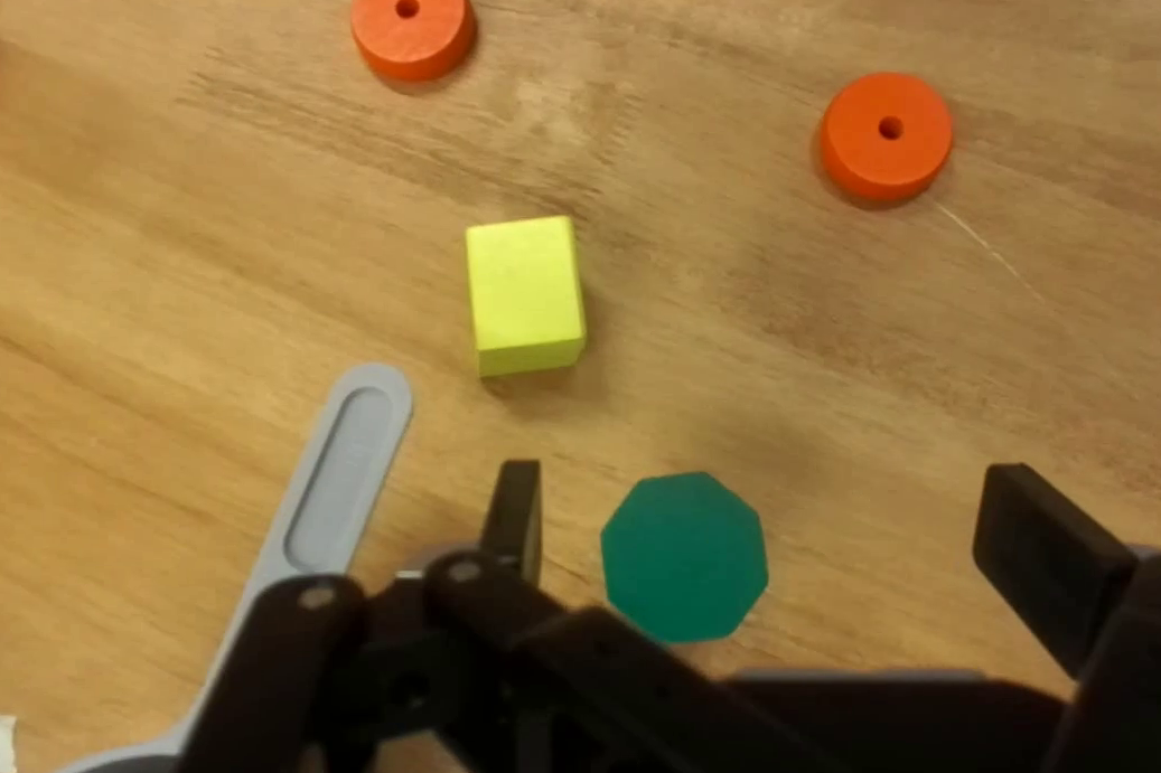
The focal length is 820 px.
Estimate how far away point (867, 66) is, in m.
0.25
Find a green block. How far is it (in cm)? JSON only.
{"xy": [683, 540], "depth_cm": 18.7}
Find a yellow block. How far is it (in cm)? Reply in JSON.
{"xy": [524, 277], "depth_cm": 21.1}
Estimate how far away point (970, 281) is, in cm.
23.5
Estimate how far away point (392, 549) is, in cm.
22.9
